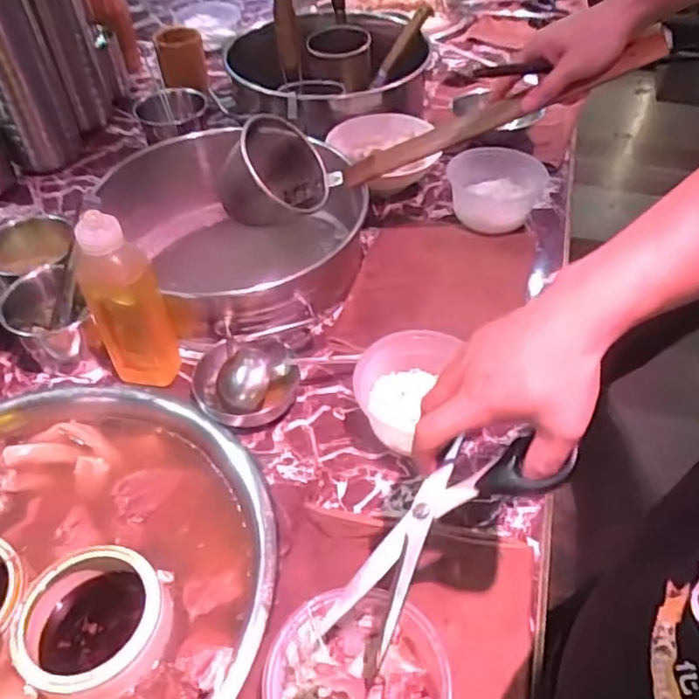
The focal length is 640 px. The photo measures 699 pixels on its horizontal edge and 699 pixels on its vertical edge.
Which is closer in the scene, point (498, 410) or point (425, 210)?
point (498, 410)

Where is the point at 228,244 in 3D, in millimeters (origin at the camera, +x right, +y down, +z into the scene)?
(-184, -160, 974)

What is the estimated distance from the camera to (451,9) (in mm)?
1514

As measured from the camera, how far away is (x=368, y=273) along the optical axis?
0.858 meters

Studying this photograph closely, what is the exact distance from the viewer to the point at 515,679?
52.2 centimetres

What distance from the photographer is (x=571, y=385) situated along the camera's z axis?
1.305ft

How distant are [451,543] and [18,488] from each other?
46.1 centimetres

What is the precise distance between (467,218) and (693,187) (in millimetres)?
517

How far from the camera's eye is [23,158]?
1060mm

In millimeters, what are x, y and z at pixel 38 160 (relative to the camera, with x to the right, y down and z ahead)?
(-523, -319, 1079)

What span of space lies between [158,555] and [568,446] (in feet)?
1.374

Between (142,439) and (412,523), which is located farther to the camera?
(142,439)

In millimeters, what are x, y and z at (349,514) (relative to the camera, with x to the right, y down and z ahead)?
(0, 160, 624)

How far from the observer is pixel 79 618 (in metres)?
0.589

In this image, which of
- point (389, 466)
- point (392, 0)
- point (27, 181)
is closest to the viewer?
point (389, 466)

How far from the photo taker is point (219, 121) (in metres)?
1.156

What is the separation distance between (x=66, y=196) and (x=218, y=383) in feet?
1.808

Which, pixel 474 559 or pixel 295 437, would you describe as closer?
pixel 474 559

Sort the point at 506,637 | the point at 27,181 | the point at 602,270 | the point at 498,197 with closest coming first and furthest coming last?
the point at 602,270 → the point at 506,637 → the point at 498,197 → the point at 27,181

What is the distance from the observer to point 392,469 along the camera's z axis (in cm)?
66.1

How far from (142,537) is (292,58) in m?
0.738

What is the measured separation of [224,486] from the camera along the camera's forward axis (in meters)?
0.669

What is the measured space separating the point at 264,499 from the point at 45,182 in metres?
0.736
